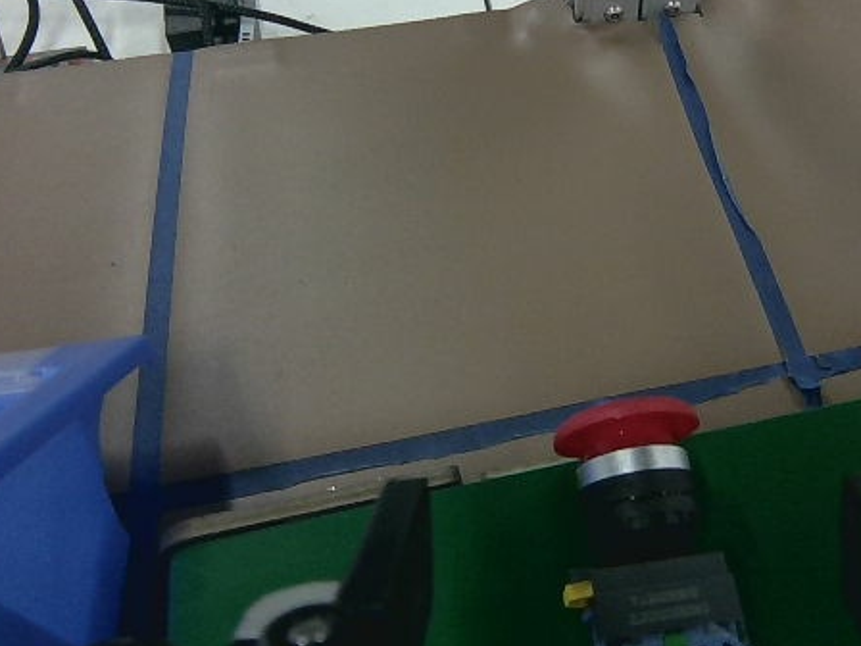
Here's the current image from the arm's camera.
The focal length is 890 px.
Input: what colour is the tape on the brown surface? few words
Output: Dark blue
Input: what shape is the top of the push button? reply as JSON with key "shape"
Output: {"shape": "round mushroom cap"}
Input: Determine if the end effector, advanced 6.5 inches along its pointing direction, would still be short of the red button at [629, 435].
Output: No
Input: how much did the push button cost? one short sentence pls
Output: I can't tell its price from the photo.
